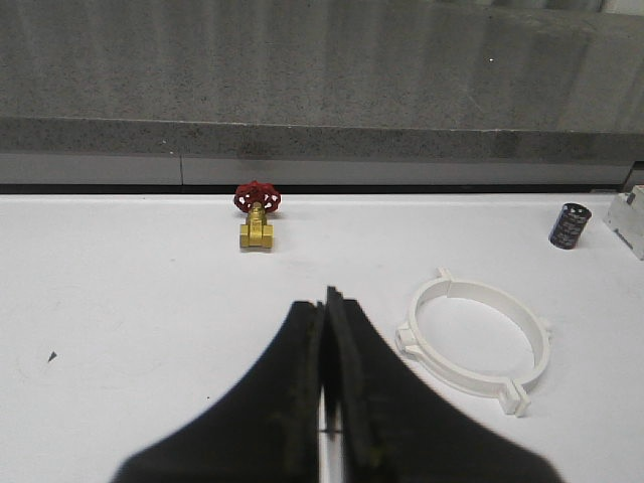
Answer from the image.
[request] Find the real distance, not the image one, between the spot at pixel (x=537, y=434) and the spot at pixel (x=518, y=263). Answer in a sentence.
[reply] The spot at pixel (x=537, y=434) and the spot at pixel (x=518, y=263) are 19.8 centimetres apart.
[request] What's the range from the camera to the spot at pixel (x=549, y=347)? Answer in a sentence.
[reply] The estimated depth of the spot at pixel (x=549, y=347) from the camera is 43.0 centimetres.
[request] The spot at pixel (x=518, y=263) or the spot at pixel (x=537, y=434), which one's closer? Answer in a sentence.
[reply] For the spot at pixel (x=537, y=434) versus the spot at pixel (x=518, y=263), closer to the camera is the spot at pixel (x=537, y=434).
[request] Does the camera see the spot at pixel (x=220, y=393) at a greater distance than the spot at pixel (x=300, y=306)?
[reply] yes
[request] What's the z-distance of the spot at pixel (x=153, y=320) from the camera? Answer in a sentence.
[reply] The scene depth at the spot at pixel (x=153, y=320) is 43.5 centimetres.
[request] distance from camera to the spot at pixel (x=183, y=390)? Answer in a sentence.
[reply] The range from the camera to the spot at pixel (x=183, y=390) is 38.3 centimetres.
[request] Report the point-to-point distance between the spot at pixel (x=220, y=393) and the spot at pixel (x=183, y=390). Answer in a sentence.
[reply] The estimated distance from the spot at pixel (x=183, y=390) to the spot at pixel (x=220, y=393) is 2.9 centimetres.
